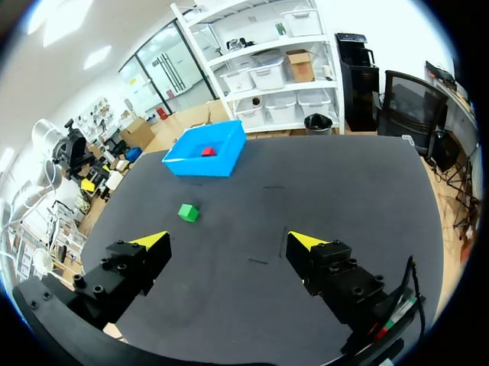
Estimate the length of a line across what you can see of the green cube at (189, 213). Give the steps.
Actual size ≈ 4.5 cm
Endpoints: (180, 208), (197, 217)
Size in pixels = √((197 − 180)² + (217 − 208)²) = 19 px
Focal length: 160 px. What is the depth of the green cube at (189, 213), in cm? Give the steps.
Distance from the camera = focal length × actual size ÷ size in pixels = 160 × 4.5 ÷ 19 = 37.9 cm
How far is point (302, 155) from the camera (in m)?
0.366
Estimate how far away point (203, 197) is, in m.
0.401
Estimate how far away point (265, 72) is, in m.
1.075
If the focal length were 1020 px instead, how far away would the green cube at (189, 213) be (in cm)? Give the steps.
Distance from the camera = focal length × actual size ÷ size in pixels = 1020 × 4.5 ÷ 19 = 241.6 cm
